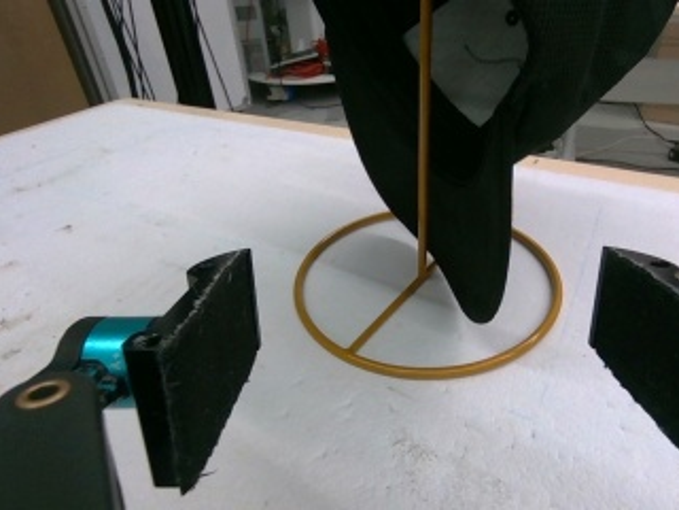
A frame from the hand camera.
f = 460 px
Query: Which is further off, the point at (51, 73) or the upright rod at (423, 139)?
Result: point at (51, 73)
Query: What's the camera's distance to the brim at (478, 256) in cm? Number only.
Result: 19.8
Query: The point at (334, 177) further away than the point at (474, 362)? (yes/no)
Result: Yes.
Query: Say which is more distant from the camera: the point at (153, 124) or the point at (270, 377).
Result: point at (153, 124)
Query: From the viewpoint of this shot, is the point at (266, 60) under 600 centimetres away? (yes/no)
Result: Yes.
Query: How long would a straight line from the brim at (478, 256) to the point at (51, 73) be in cm? Number only.
Result: 195.0
